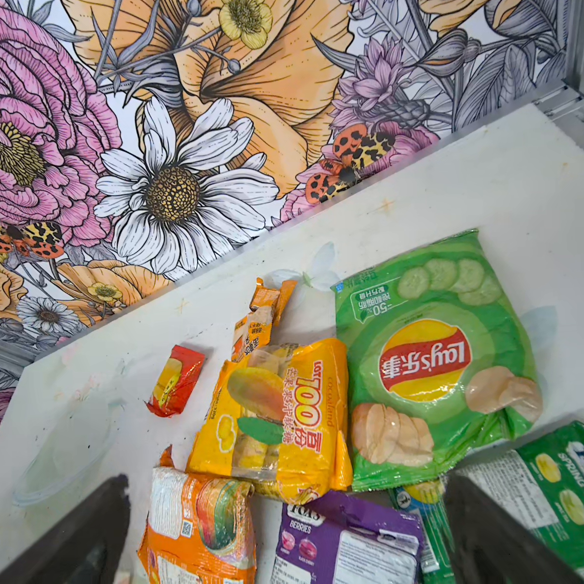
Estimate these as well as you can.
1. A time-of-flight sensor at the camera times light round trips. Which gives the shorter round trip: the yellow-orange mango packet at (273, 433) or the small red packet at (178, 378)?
the yellow-orange mango packet
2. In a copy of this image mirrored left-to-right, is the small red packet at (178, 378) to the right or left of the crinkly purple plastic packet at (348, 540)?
right
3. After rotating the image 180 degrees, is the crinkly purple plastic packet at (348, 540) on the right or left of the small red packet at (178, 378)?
left
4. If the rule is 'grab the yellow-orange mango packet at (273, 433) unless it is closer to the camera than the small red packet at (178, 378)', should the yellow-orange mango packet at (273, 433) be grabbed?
no
